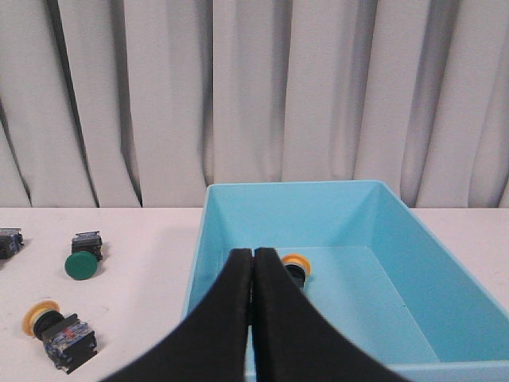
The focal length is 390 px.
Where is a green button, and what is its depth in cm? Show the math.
Location: (82, 263)
Edge pixels: (70, 275), (92, 254)
Apparent span = √((92 − 70)² + (275 − 254)²) = 30 px
Real span ≈ 3.7 cm
Depth = focal length × real span / apparent span = 390 × 3.7 / 30 = 48.1 cm
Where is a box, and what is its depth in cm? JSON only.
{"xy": [387, 286], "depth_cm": 47.8}
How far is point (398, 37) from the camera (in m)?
0.558
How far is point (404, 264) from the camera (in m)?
0.451
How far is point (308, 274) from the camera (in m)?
0.487
